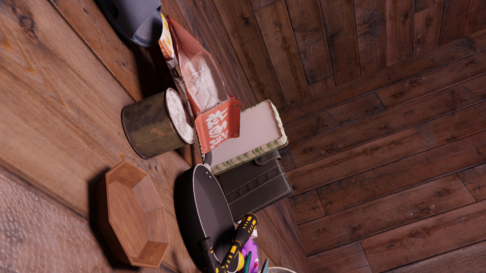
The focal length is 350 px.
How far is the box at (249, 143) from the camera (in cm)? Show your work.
Edges: (210, 165), (285, 133)
Actual span ~ 19.3 cm
Span in pixels = sqrt((285 - 210)**2 + (165 - 133)**2) = 82 px
Distance from the camera = focal length * actual span / span in pixels = 350 * 19.3 / 82 = 82.4 cm
